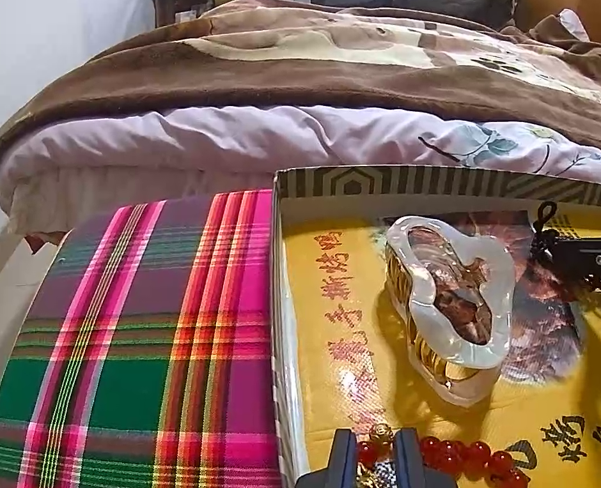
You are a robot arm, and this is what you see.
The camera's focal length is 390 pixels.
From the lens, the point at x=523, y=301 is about 18 centimetres away.
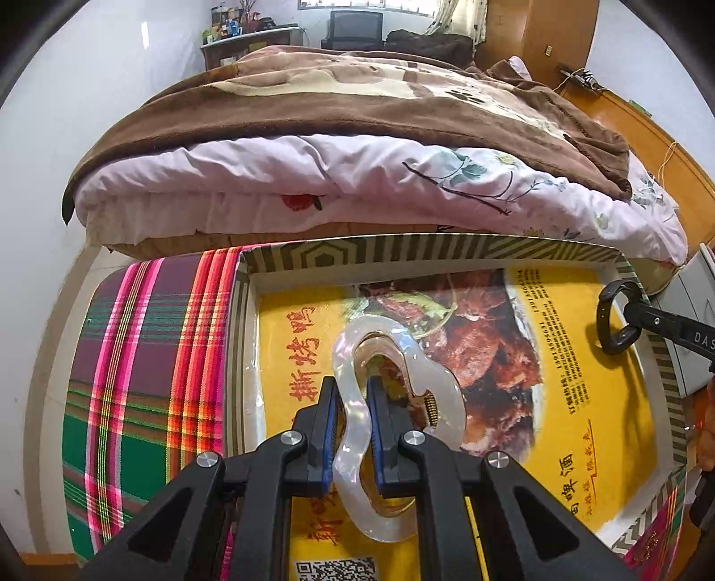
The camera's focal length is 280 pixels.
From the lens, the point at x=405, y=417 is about 9 centimetres away.
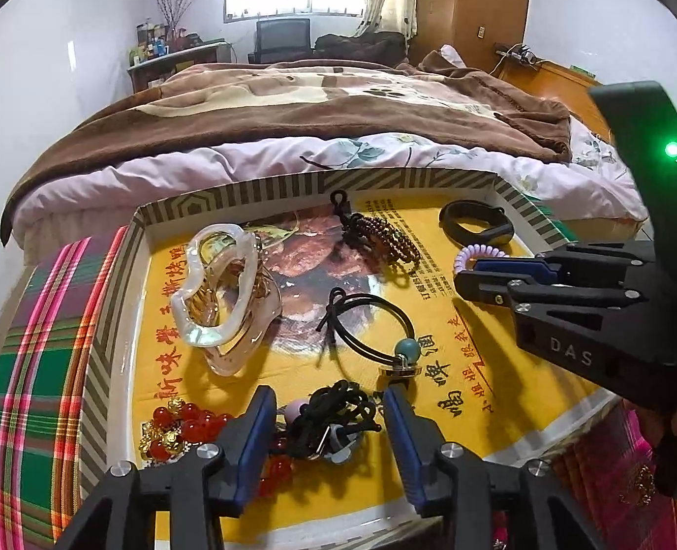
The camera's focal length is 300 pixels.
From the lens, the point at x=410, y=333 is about 16 centimetres away.
